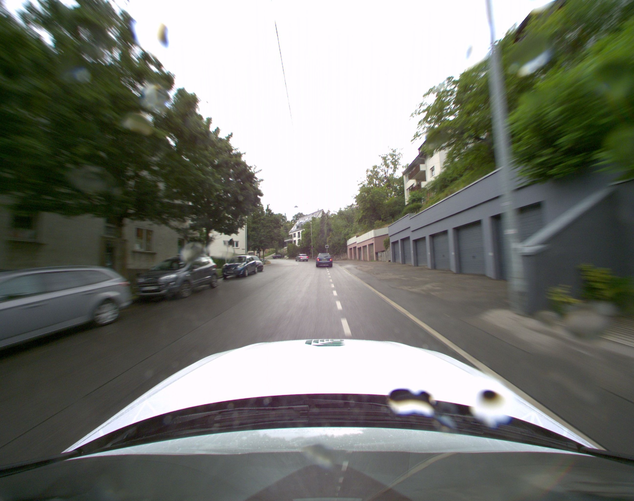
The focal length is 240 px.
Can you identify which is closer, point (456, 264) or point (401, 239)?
point (456, 264)

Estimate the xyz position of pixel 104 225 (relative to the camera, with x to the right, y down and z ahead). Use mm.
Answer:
(-11801, -1270, 12920)

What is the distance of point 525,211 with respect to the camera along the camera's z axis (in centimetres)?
883

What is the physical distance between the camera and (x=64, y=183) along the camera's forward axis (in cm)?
784

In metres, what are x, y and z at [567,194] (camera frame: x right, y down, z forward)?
(7.30, -1.59, 7.04)

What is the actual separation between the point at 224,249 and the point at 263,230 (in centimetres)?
773

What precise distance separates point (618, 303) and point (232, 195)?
689 inches

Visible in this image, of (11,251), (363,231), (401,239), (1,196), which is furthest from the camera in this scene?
(363,231)

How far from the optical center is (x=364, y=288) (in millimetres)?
9576

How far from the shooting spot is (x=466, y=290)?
24.7 feet

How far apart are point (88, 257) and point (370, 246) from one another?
29.4 m

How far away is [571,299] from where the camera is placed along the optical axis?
5041 mm

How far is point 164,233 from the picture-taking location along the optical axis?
699 inches

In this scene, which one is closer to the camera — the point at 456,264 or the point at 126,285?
the point at 126,285

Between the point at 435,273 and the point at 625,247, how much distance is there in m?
7.29

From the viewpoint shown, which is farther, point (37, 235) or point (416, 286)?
point (37, 235)

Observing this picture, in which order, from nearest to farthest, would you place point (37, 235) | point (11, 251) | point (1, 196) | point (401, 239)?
point (1, 196) → point (11, 251) → point (37, 235) → point (401, 239)

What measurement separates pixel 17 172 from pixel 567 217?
1472cm

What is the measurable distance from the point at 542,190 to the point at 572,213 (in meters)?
2.92

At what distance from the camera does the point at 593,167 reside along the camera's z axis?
6353 mm

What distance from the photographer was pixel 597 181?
6289 mm

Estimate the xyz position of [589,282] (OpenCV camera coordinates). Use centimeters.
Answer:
(596, 73, 527)

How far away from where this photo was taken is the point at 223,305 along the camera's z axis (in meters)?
6.74
